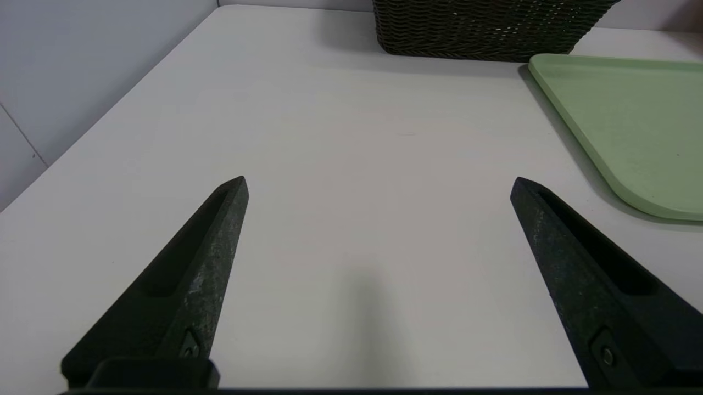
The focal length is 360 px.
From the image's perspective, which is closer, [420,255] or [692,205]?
[420,255]

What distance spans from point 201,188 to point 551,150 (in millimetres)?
284

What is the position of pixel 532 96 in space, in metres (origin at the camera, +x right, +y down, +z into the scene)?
(0.189, -0.101, 0.361)

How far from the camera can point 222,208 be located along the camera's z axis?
10.1 cm

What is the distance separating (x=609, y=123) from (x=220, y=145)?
352 millimetres

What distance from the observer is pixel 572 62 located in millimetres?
414

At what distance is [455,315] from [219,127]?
0.246m

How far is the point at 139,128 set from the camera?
310 mm

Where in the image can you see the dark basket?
(483, 27)

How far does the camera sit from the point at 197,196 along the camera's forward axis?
252 mm

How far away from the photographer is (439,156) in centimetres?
29.0

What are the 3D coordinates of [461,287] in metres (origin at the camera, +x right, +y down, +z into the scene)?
(0.066, 0.054, 0.205)

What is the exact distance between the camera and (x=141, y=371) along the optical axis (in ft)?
0.188

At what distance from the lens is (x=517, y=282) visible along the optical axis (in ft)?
0.685

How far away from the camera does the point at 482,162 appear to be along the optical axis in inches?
11.24

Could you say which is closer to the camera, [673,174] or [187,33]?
[673,174]

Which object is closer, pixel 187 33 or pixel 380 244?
pixel 380 244

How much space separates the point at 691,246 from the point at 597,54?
1.145ft
